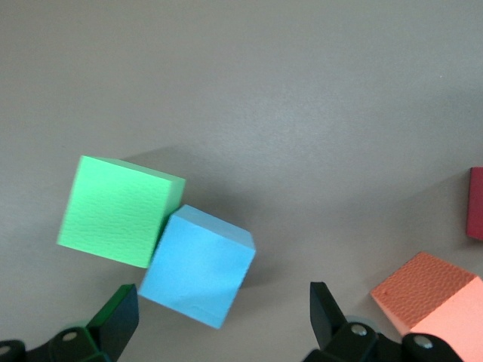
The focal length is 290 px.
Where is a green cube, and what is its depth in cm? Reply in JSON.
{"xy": [123, 201], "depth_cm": 18.9}
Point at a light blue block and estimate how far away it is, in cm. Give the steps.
Pixel: (204, 256)
Opposite edges: (157, 247), (240, 283)
Apparent span = sqrt((240 - 157)^2 + (283 - 247)^2) = 90 px
Real span: about 6.0 cm
Depth = focal length * real span / apparent span = 290 * 6.0 / 90 = 19.3 cm
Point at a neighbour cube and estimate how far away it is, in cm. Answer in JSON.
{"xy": [432, 297], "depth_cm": 20.7}
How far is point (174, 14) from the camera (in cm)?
24.2
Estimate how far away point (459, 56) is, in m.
0.26
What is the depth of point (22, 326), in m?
0.24
